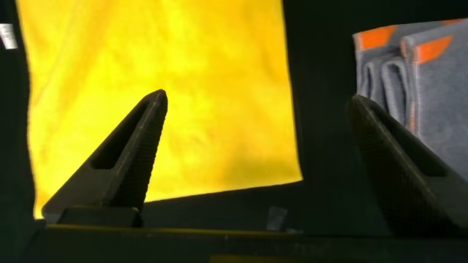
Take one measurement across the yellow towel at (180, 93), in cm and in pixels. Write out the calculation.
True span ≈ 27.8 cm
Edges: (28, 108), (289, 83)
Span in pixels = √((289 − 28)² + (108 − 83)²) = 262 px
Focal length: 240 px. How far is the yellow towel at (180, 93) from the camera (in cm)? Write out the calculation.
Distance from the camera = focal length × true span ÷ span in pixels = 240 × 27.8 ÷ 262 = 25.5 cm
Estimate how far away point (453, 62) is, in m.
0.27
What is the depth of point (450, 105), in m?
0.27
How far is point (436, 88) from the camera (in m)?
0.27
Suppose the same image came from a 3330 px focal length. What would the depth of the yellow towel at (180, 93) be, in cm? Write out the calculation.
Distance from the camera = focal length × true span ÷ span in pixels = 3330 × 27.8 ÷ 262 = 353.3 cm
